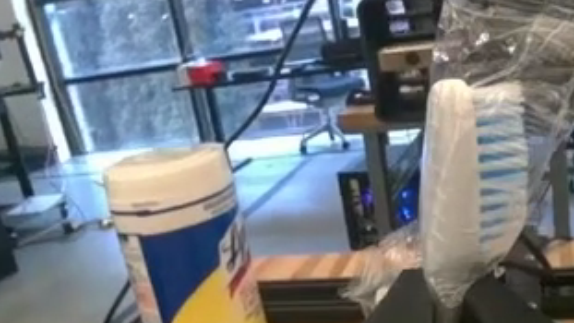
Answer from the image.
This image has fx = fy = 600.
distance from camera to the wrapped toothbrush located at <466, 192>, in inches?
It's 3.6 inches away.
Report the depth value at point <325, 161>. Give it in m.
It's 4.537 metres away.
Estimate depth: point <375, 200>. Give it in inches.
Somewhere near 79.6 inches.
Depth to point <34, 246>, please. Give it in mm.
Approximately 4143 millimetres.
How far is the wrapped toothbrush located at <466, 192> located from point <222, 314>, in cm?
Estimated: 46.0 centimetres.
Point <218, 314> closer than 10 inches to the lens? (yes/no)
No
